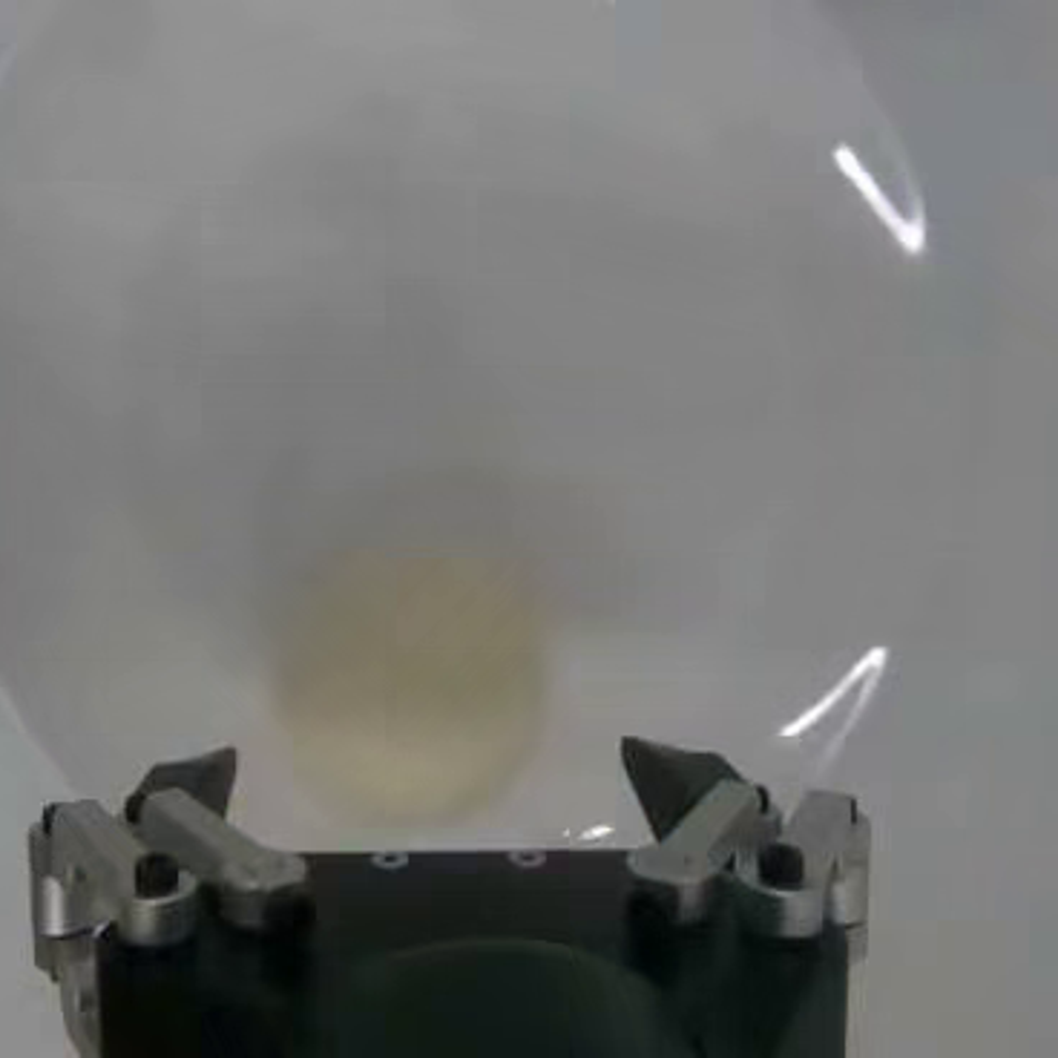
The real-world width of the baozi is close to 0.085 m.
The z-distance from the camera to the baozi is 0.295 m.
